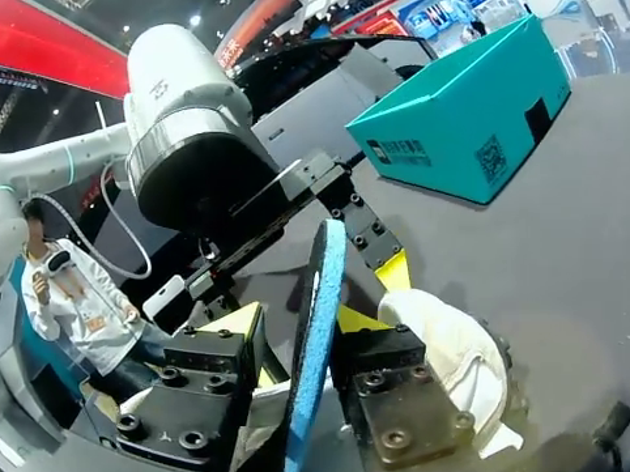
depth of the point at column 345, row 388
No need to be exact. Don't use digits.

Eight centimetres.

Can you tell how far the point at column 76, row 178 is from the camera? No need to be exact. Don't use digits.

Forty-two centimetres.

Find the real distance, not the image one, between the point at column 383, row 38 and the point at column 256, row 174. No need to be exact. Don't use digits.

Two hundred ninety centimetres.

is the point at column 336, row 97 closer than 100 centimetres to the camera

No.

Which is closest to the camera between the point at column 383, row 38 and the point at column 190, row 208?

The point at column 190, row 208.

Tell me how far into the scene the point at column 256, row 174 sits, measured from the camera. No need to be exact. Don't use digits.

Fifteen centimetres.

Give the depth of the point at column 373, row 195 relative to the camera. No need to be exact. Don't use digits.

Fifty-six centimetres.

